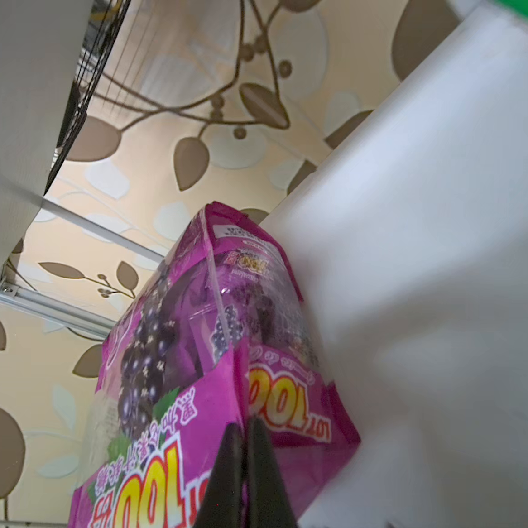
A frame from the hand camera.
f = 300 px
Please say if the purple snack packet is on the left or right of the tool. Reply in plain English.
Looks like left.
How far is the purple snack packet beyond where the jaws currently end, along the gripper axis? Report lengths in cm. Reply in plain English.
2.7 cm more.
